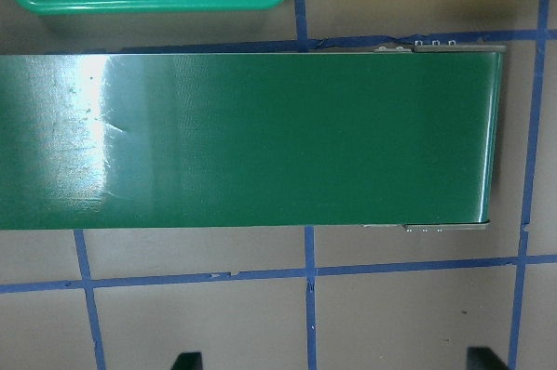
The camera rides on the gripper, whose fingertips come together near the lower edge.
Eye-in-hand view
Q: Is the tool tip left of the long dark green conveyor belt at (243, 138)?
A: No.
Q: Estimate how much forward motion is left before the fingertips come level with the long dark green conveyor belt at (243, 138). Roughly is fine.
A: About 23 centimetres.
